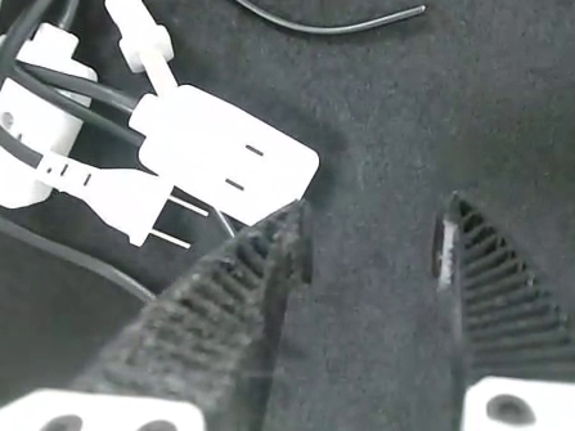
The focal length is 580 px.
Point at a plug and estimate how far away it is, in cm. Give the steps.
Position in the image: (129, 198)
Opposite edges: (103, 221), (138, 170)
Apparent size = sqrt((138 - 103)^2 + (221 - 170)^2) = 62 px
Physical size: about 1.9 cm
Depth = focal length * physical size / apparent size = 580 * 1.9 / 62 = 17.8 cm
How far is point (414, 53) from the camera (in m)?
0.196
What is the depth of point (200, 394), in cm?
8.2
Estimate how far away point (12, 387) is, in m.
0.199
